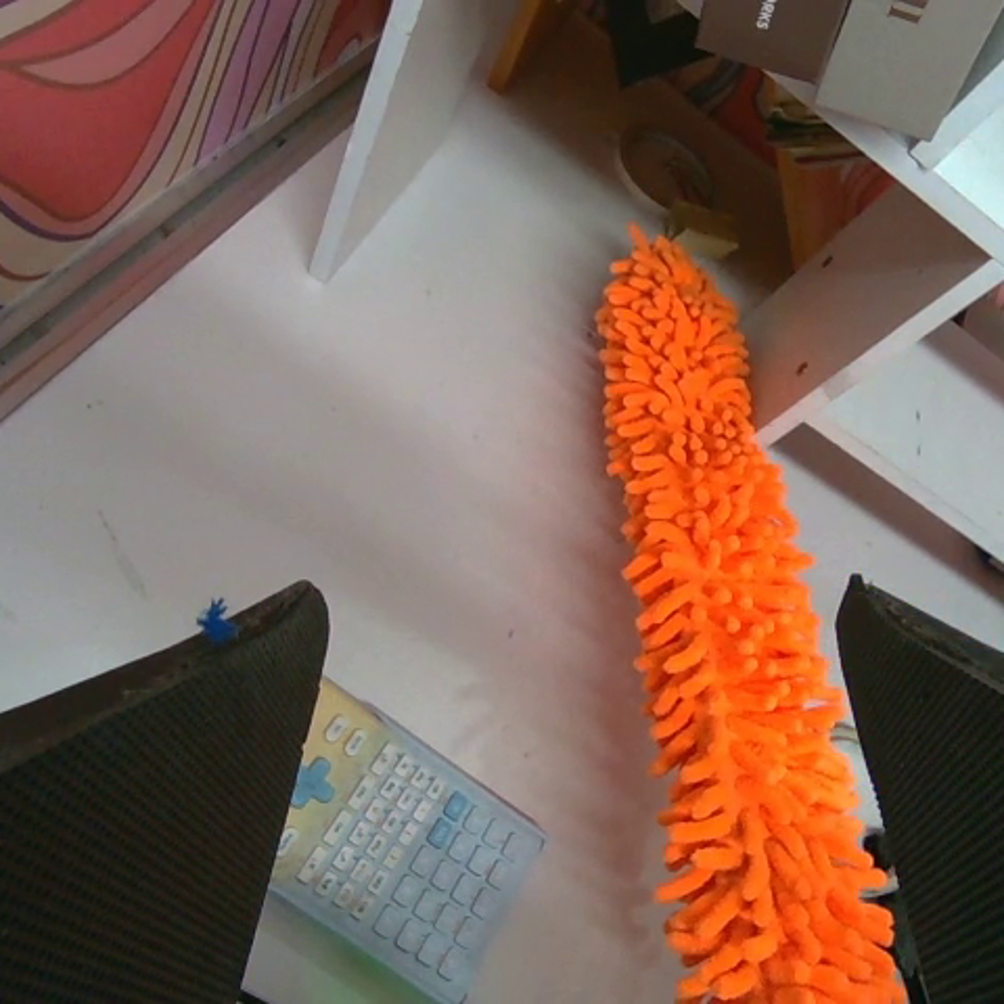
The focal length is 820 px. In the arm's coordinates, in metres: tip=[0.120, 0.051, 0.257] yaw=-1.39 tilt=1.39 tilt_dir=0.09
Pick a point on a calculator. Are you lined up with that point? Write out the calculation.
Calculator: pixel (402, 852)
Spot straight below the gripper: (303, 793)
Offset right in the picture ≈ 0.040 m
Offset up in the picture ≈ -0.022 m
Picture right, in the arm's axes = (cos(yaw), sin(yaw)) = (cos(-1.39), sin(-1.39)) = (0.180, -0.984)
Picture up, in the arm's axes = (-sin(yaw), cos(yaw)) = (0.984, 0.180)
Move = offset right × picture right + offset up × picture up = 0.040 × (0.180, -0.984) + (-0.022) × (0.984, 0.180) = (-0.014, -0.043) m
Target = tip + move = (0.120, 0.051) + (-0.014, -0.043) = (0.106, 0.008) m
Distance to move = √((-0.014)² + (-0.043)²) = 0.045 m
Lined up (within 0.02 m)? 0.045 ≥ 0.02, so no
